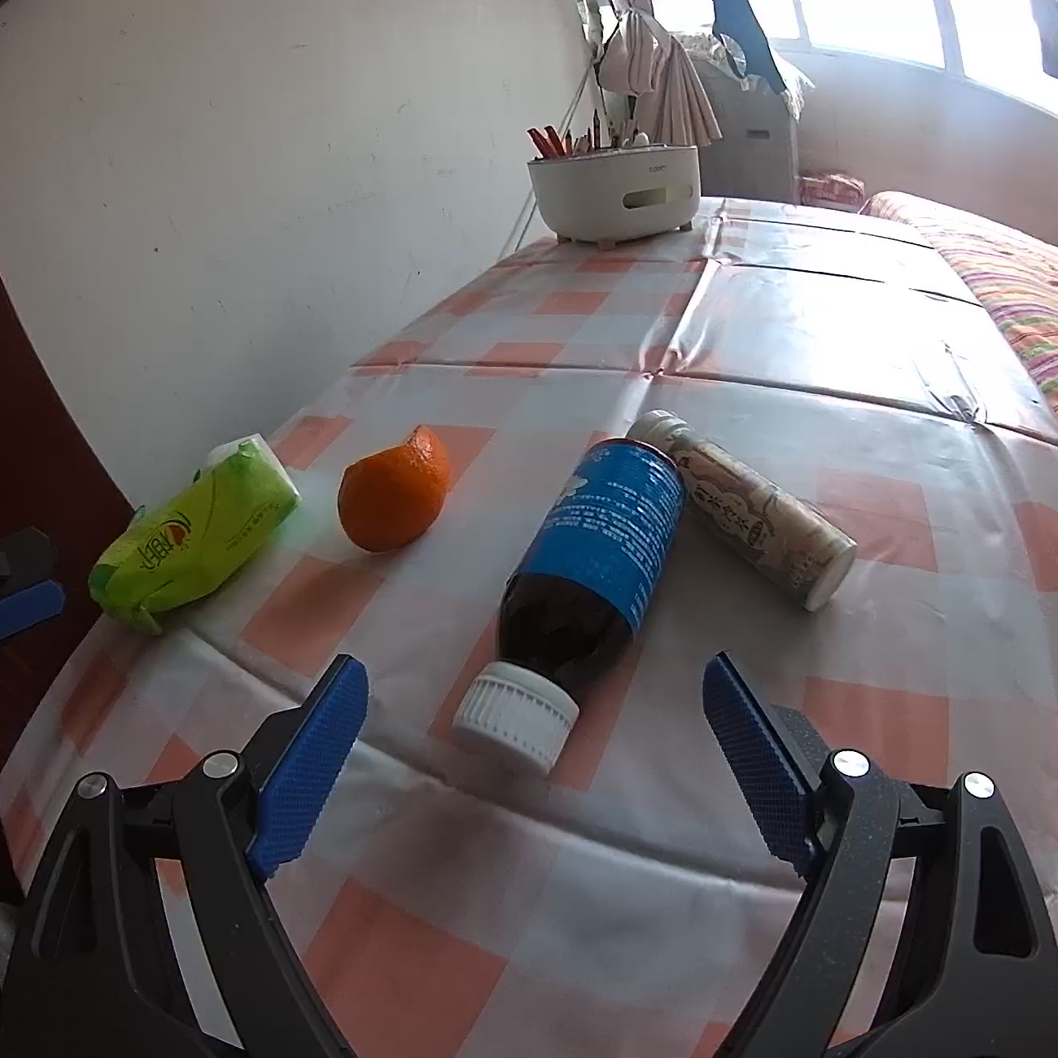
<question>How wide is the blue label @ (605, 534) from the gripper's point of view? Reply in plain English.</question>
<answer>My estimate is 3.9 centimetres.</answer>
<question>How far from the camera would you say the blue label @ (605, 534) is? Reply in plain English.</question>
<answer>The blue label @ (605, 534) sits about 14.9 centimetres away.</answer>
